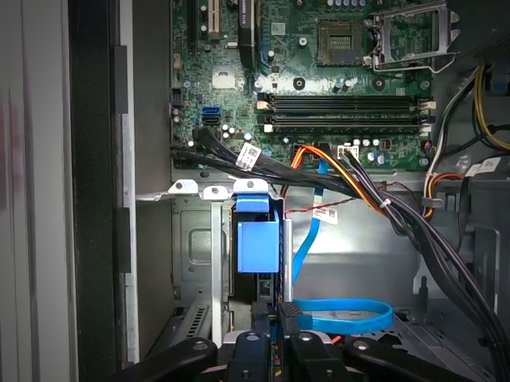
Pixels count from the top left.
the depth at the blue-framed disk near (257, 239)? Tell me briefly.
Depth: 16.2 cm.

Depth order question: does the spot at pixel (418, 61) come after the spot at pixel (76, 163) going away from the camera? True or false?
true

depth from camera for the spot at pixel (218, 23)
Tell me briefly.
28.5 cm from the camera.

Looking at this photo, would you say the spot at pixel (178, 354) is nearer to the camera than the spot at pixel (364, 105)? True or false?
true

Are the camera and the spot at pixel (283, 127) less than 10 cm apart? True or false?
false

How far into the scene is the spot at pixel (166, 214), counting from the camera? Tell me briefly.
Close to 29.6 cm.

